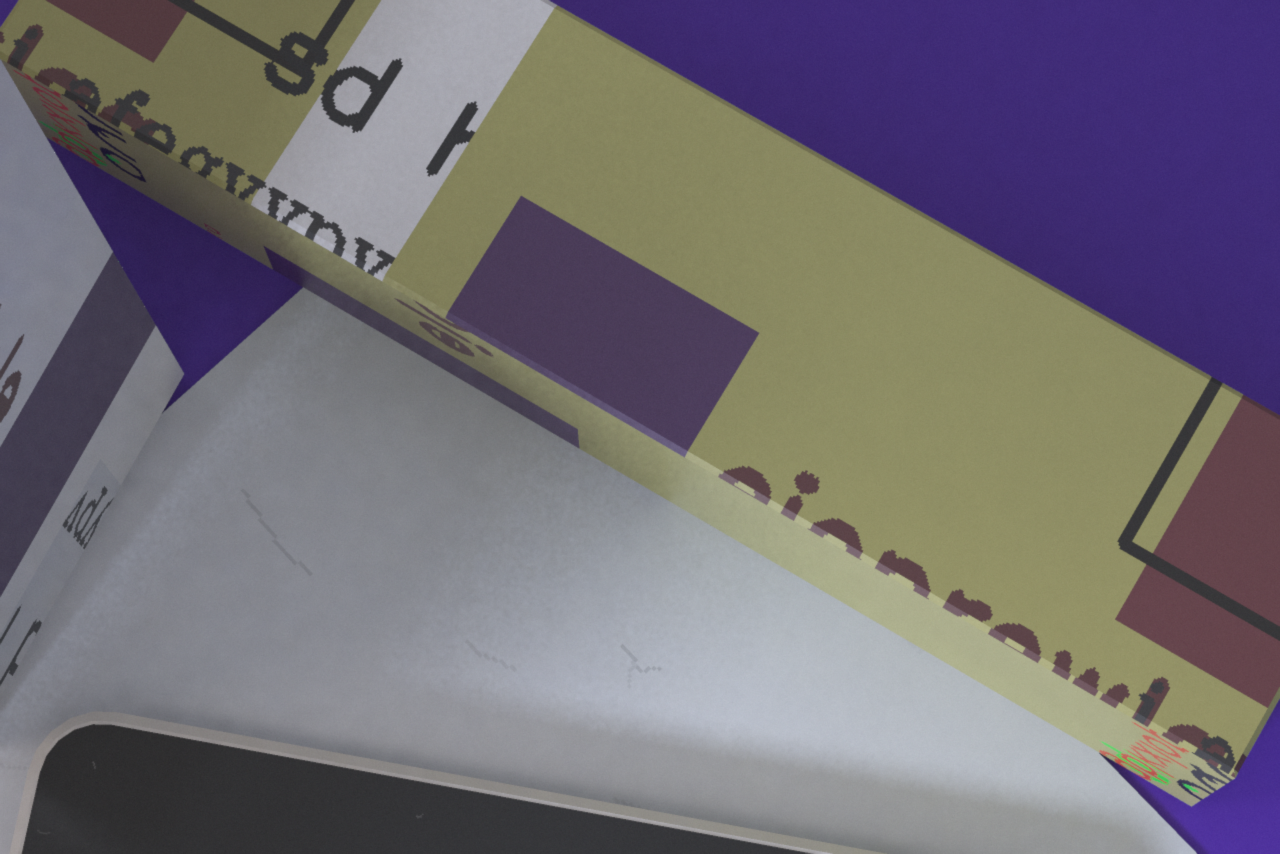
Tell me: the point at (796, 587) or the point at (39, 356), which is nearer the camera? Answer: point at (39, 356)
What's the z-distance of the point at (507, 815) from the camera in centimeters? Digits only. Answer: 45.4
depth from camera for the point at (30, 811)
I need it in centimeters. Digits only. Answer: 45.5
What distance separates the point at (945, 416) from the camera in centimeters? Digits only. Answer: 43.8
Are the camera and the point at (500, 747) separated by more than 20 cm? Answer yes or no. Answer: Yes.
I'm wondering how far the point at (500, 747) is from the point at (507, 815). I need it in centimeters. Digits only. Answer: 1.3
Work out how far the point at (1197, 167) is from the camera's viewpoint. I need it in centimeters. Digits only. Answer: 48.4
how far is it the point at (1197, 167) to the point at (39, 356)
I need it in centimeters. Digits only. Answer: 17.7
